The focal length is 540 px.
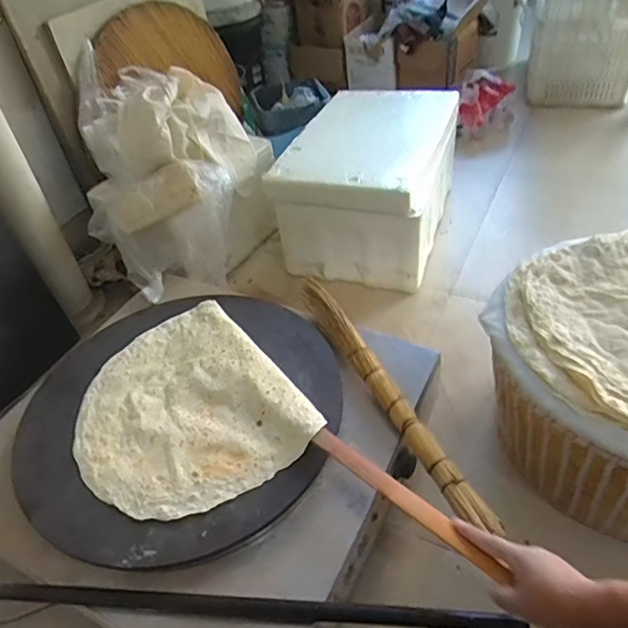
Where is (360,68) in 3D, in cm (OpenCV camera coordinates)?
(19.9, -104.8, 229.4)

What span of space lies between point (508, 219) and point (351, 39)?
1.204 m

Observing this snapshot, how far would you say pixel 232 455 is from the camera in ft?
2.550

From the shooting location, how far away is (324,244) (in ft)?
4.387

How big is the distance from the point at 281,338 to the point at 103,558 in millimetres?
431

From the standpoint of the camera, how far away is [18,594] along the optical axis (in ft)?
2.274

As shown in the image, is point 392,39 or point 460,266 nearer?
point 460,266

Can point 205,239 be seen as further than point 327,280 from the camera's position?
No

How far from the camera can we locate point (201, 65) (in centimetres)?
161.7

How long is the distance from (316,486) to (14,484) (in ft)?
1.448

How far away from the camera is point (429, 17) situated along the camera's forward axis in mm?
2203

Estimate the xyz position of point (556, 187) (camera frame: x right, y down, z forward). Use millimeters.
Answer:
(695, -363, 1544)

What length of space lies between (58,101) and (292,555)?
1.169 metres

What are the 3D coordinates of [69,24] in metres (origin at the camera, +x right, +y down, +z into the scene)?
(-0.566, -0.672, 1.249)

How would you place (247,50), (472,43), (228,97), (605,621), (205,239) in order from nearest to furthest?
(605,621) < (205,239) < (228,97) < (247,50) < (472,43)

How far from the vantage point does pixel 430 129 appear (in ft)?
4.950

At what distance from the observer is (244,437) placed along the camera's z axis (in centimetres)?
79.6

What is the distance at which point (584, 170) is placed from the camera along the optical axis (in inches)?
58.23

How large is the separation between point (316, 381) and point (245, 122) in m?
1.488

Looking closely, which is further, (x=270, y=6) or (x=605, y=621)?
(x=270, y=6)

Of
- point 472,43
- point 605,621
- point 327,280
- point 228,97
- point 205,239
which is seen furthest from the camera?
point 472,43

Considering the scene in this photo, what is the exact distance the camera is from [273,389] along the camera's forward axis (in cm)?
84.3

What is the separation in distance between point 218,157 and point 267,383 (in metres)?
0.708
